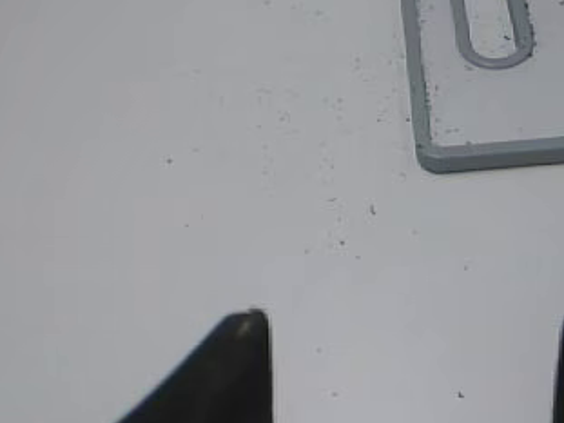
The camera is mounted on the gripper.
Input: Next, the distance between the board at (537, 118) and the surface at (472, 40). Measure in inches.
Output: 2.5in
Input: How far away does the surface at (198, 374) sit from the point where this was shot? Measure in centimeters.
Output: 10.6cm
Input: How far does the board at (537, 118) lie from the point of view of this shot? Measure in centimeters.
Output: 41.7cm
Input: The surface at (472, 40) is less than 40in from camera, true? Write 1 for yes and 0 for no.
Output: 1
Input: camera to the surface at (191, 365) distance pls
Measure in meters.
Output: 0.105m
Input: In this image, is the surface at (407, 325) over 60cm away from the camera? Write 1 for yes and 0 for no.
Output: 0
